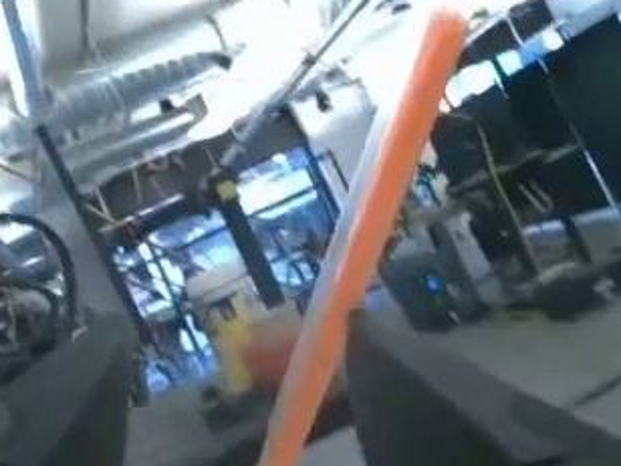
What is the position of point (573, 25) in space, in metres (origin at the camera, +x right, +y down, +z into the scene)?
(1.635, -1.328, 4.542)

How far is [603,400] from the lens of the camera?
9.826 feet

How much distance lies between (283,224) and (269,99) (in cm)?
90.5

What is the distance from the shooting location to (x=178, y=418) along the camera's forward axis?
109.6 centimetres

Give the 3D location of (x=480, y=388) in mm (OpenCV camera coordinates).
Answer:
(19, 18, 81)

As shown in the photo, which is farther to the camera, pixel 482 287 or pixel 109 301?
pixel 482 287

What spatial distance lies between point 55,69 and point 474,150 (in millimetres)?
2834

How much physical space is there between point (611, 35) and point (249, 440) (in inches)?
172.42

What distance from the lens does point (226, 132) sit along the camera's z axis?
15.331 ft

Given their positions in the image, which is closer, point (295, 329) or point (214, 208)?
point (295, 329)

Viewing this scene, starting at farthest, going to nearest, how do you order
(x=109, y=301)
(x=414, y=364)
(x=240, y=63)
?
(x=240, y=63) > (x=109, y=301) > (x=414, y=364)

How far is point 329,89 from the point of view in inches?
191.52

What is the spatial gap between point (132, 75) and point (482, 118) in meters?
2.380

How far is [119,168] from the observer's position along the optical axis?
4.424 m

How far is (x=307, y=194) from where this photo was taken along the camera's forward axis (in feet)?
15.870

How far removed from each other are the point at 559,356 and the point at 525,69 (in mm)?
1971

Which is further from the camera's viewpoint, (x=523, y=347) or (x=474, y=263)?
(x=474, y=263)

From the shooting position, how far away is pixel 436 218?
4807mm

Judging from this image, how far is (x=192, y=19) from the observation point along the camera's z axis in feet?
13.551

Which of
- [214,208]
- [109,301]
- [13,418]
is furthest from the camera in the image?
[214,208]

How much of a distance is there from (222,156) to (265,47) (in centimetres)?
81.3

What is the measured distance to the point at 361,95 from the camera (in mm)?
4875

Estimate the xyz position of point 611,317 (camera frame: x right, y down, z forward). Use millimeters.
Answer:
(1597, 458, 3929)
